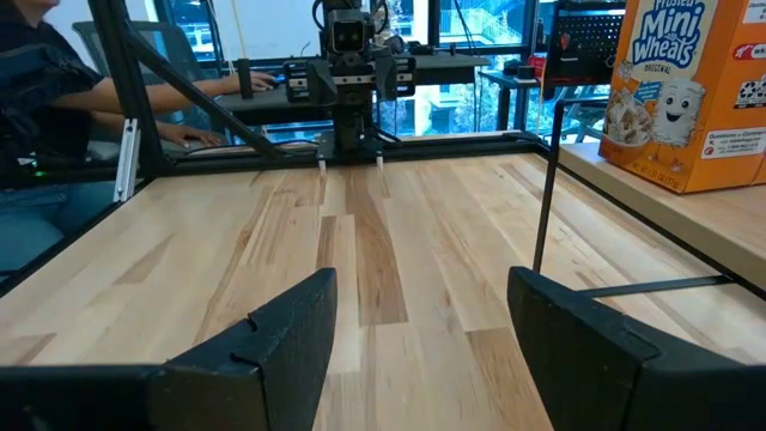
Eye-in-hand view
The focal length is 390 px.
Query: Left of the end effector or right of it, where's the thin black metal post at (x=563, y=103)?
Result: Right
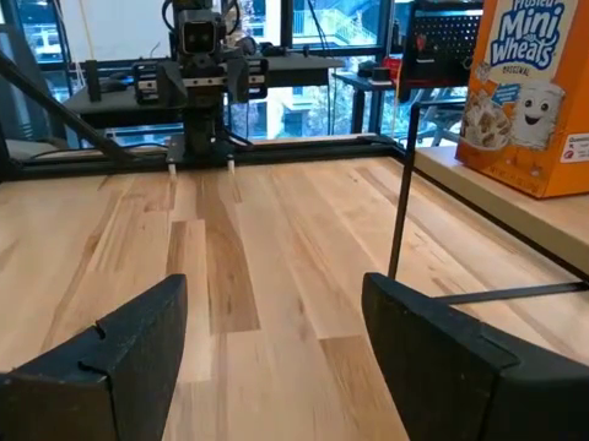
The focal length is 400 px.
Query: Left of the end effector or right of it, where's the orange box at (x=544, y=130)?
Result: Right
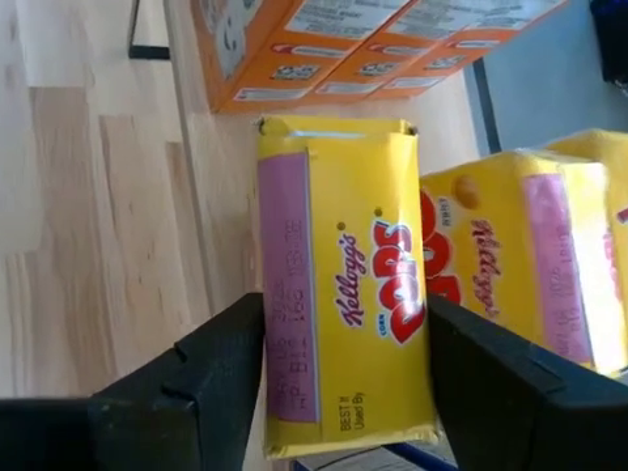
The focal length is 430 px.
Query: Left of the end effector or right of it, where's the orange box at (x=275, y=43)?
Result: Left
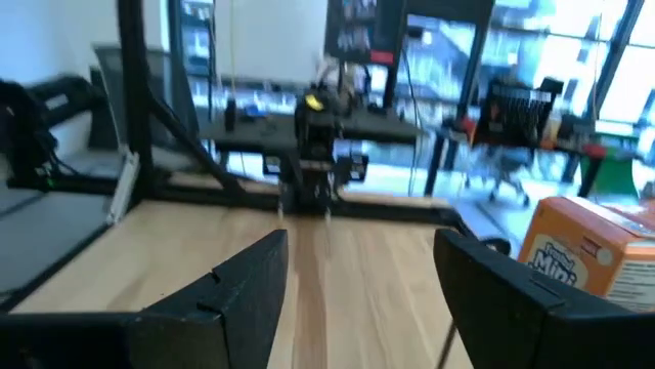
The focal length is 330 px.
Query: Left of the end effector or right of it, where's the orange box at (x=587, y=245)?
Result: Right
